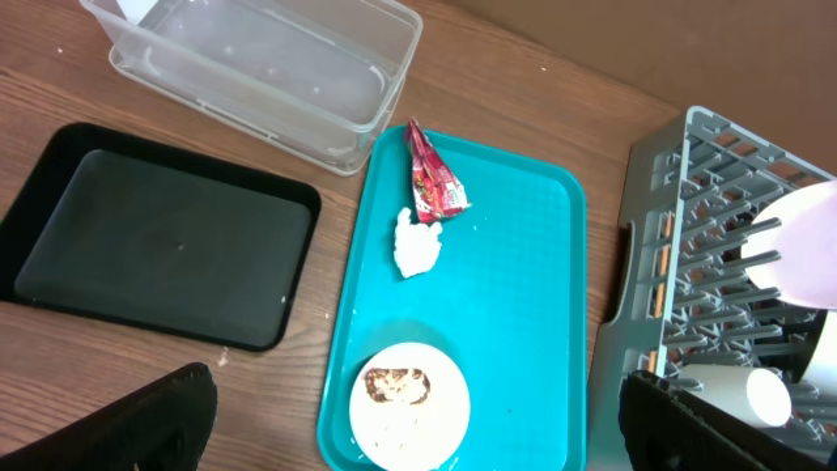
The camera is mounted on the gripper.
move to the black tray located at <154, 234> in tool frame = left 280 mm, down 122 mm, forward 330 mm
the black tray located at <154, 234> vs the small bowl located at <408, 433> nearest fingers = the small bowl
